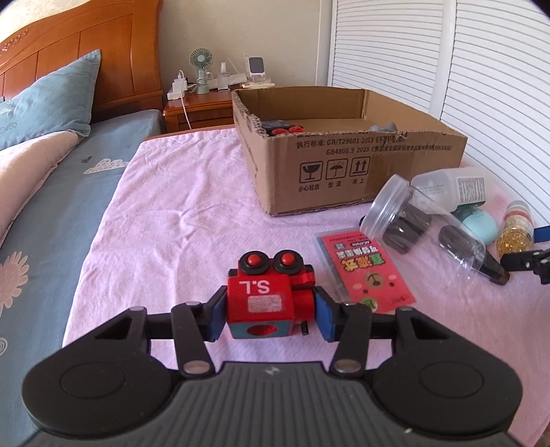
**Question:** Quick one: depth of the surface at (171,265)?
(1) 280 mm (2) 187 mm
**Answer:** (2) 187 mm

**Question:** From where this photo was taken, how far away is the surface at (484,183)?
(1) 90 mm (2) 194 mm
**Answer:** (2) 194 mm

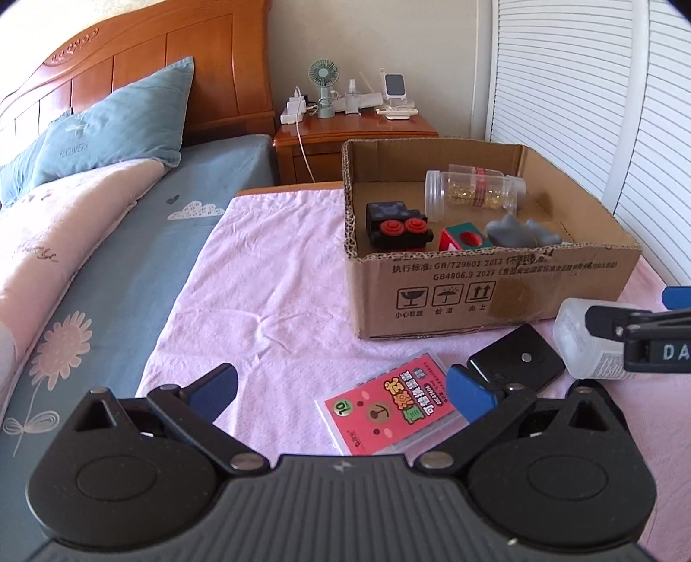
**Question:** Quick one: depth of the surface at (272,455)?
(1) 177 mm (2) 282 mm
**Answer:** (1) 177 mm

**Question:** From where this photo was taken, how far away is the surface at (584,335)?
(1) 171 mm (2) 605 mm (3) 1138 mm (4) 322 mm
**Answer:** (1) 171 mm

